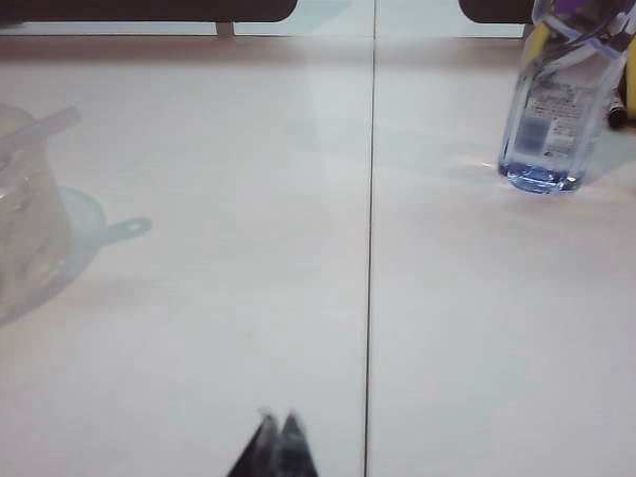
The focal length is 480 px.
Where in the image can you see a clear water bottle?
[561, 88]

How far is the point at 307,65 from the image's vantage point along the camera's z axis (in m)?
0.567

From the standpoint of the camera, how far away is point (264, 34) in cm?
66.2

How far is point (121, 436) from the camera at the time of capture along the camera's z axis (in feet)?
0.705

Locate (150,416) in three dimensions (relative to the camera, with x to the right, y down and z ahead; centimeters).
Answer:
(-7.6, 8.0, 22.1)

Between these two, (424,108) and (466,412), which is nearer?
(466,412)

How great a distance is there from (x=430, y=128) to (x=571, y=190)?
0.136m

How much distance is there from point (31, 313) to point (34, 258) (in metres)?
0.032

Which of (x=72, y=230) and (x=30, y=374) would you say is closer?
(x=30, y=374)

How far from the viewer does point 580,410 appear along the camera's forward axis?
0.219 meters

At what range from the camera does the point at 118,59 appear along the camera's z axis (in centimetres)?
59.8

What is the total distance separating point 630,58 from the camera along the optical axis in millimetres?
427

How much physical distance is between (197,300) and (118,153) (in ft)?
0.658

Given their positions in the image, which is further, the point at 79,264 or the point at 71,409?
the point at 79,264

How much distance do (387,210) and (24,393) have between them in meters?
0.236

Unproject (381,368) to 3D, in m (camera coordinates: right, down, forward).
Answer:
(0.031, 0.064, 0.238)

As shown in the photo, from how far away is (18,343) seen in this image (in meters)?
0.257

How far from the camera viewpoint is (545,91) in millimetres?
321
